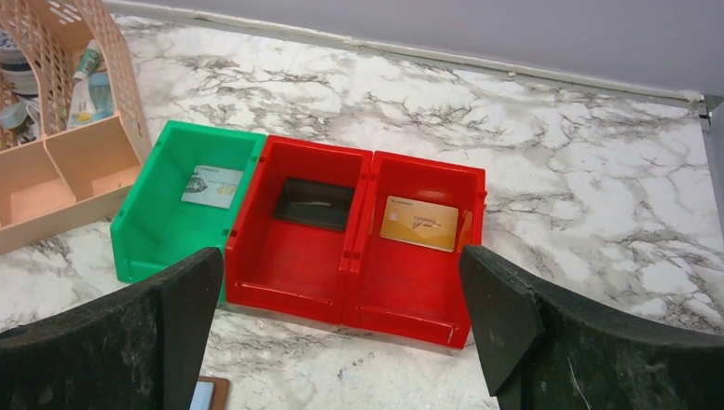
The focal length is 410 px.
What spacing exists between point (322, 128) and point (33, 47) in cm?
37.0

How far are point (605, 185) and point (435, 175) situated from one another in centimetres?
23.8

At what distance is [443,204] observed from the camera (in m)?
0.485

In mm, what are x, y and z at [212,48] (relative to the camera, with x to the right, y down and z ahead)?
(-236, -247, 633)

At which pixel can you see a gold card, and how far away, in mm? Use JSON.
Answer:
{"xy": [419, 223], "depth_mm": 475}

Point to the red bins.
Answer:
(339, 257)

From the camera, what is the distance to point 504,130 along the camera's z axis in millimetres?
552

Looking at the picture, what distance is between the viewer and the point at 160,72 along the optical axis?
60.9 cm

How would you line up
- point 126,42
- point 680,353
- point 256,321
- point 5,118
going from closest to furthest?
1. point 680,353
2. point 256,321
3. point 5,118
4. point 126,42

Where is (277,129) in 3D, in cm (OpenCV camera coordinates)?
(-11.7, -10.3, 55.4)

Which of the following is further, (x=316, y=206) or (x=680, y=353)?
(x=316, y=206)

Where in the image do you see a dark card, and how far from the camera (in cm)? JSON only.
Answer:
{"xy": [313, 202], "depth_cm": 48.6}

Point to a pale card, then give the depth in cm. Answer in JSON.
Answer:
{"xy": [212, 184], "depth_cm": 50.2}

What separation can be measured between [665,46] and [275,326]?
620 millimetres

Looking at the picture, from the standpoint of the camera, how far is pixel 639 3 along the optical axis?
504 millimetres

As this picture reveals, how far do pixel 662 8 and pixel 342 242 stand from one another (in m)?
0.495

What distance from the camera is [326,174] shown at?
47.8 cm

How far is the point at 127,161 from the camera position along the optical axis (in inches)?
20.15

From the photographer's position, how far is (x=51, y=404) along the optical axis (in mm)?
64

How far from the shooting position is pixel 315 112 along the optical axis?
0.568m
